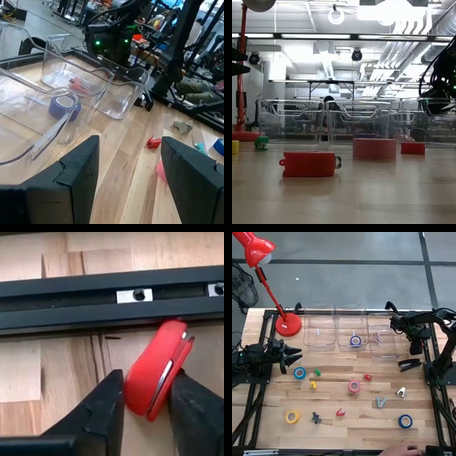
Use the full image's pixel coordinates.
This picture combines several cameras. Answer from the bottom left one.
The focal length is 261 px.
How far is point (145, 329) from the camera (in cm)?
11.7
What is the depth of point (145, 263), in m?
0.125
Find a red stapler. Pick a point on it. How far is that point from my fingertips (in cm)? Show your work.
Where the fingertips would meet: pixel (148, 378), depth ≈ 10.9 cm
Red stapler: pixel (158, 363), depth ≈ 10.0 cm
Forward = object depth − fingertip depth = 10.0 − 10.9 = -0.9 cm
Right of the fingertips ≈ 0.3 cm
Down from the fingertips ≈ -0.7 cm
Total distance = √(forward² + right² + down²) = √((-0.9)² + 0.3² + (-0.7)²) = 1.2 cm
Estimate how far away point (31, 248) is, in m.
0.128
